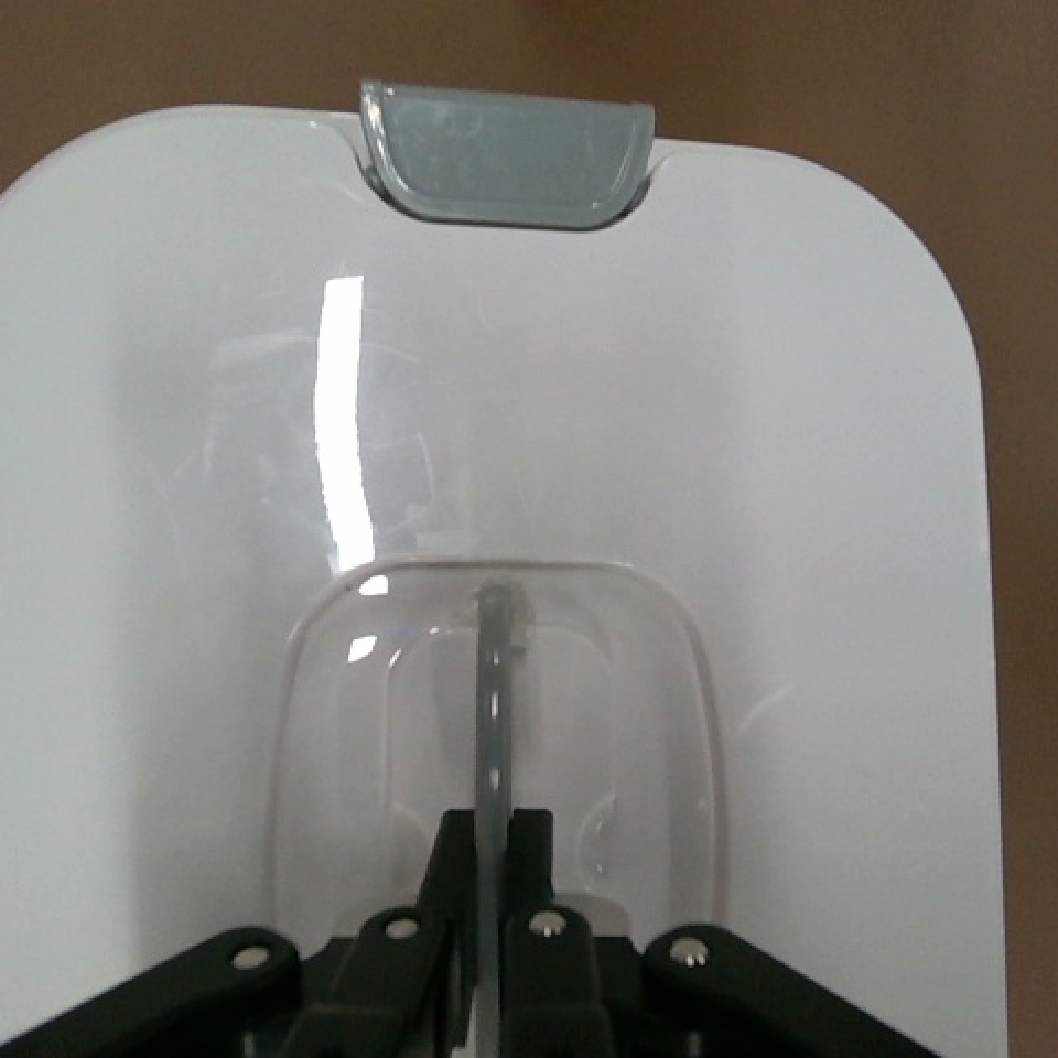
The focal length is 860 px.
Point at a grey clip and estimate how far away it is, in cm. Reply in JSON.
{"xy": [459, 155], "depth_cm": 18.5}
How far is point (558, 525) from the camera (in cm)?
19.3
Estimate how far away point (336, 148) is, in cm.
19.0
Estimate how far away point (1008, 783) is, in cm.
39.5
